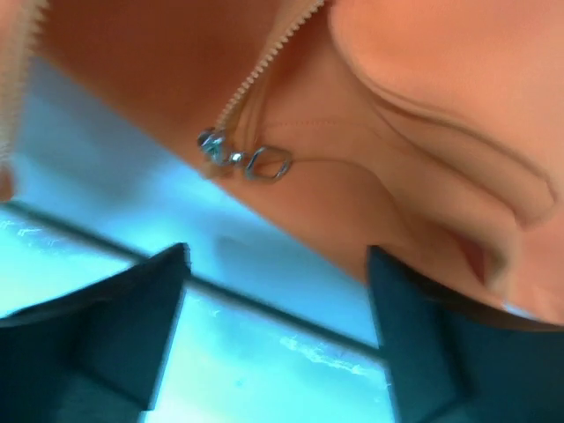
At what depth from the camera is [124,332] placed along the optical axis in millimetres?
94

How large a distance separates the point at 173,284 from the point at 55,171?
10.1 centimetres

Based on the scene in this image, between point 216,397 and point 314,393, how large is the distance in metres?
0.06

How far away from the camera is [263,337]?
0.634 feet

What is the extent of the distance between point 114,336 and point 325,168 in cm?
11.4

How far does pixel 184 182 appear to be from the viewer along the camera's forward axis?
0.578ft

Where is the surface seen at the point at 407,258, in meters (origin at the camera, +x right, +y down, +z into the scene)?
(0.061, 0.026, 0.178)

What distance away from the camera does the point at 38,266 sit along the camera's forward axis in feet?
0.62

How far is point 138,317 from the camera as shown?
0.10 meters

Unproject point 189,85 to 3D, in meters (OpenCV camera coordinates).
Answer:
(-0.048, -0.058, 0.162)

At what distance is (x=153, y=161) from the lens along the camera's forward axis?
0.17m

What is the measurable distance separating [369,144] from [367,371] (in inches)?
5.00

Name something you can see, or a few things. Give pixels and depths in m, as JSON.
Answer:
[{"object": "silver zipper slider", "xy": [242, 157], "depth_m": 0.167}, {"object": "zipper teeth", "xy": [264, 62], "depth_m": 0.148}]

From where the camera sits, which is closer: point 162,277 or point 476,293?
point 162,277

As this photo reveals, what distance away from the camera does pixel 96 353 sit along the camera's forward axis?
81mm

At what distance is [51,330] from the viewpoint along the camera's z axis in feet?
0.22

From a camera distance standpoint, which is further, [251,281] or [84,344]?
[251,281]
